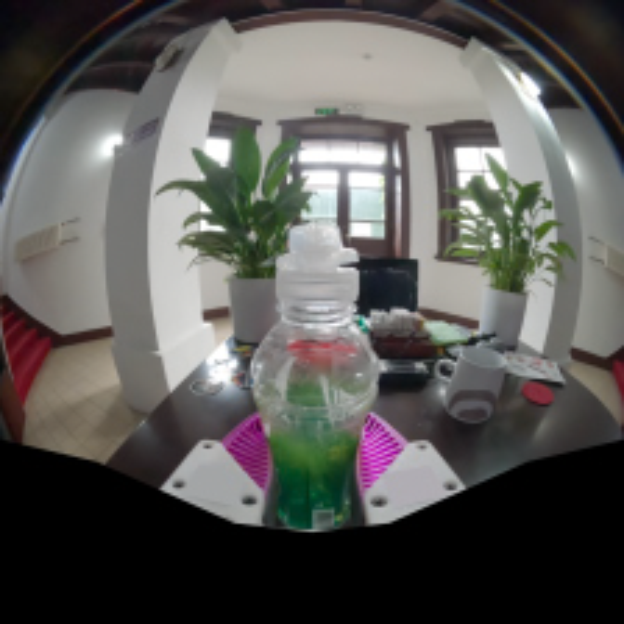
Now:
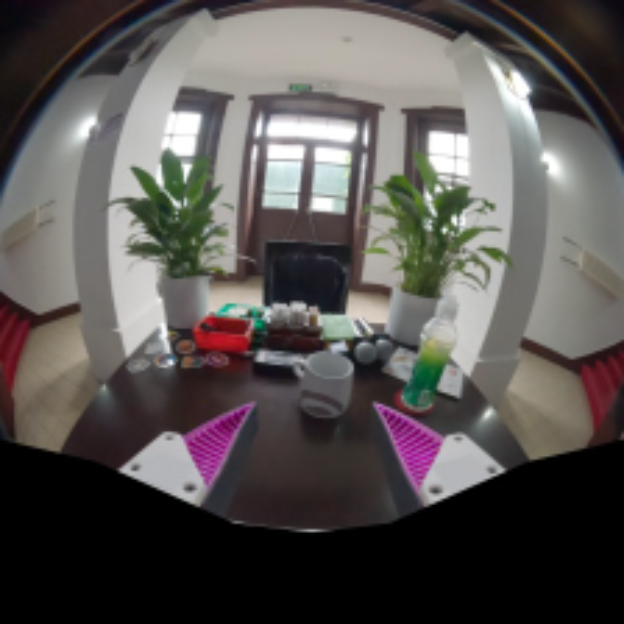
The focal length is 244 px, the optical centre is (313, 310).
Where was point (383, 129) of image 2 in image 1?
[411, 149]
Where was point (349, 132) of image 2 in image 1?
[379, 155]
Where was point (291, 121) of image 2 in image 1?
[321, 146]
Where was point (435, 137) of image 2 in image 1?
[462, 153]
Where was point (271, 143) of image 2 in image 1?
[304, 169]
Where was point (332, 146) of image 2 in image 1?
[365, 170]
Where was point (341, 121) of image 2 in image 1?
[370, 144]
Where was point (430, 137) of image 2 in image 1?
[457, 154]
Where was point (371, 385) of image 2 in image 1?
hidden
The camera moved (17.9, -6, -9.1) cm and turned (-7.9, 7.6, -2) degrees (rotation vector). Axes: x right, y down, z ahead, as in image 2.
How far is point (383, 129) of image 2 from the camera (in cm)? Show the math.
In image 1: (411, 149)
Lens distortion: too large to triangulate
Estimated depth ≈ 271.5 cm
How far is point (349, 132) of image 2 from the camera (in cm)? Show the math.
In image 1: (379, 155)
Lens distortion: too large to triangulate
Estimated depth ≈ 304.9 cm
